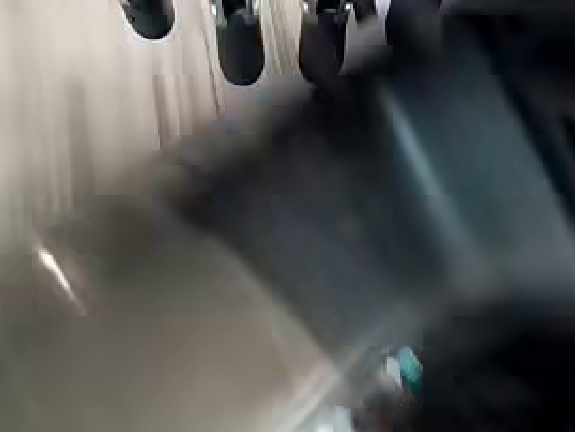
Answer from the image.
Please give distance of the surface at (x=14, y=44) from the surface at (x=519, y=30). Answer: 58.3 cm
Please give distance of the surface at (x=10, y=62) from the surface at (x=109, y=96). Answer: 10.1 cm
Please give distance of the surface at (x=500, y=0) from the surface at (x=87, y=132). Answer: 57.7 cm
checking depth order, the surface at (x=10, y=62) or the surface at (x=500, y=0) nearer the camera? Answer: the surface at (x=500, y=0)
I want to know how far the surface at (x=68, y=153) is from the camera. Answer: 59.9 cm
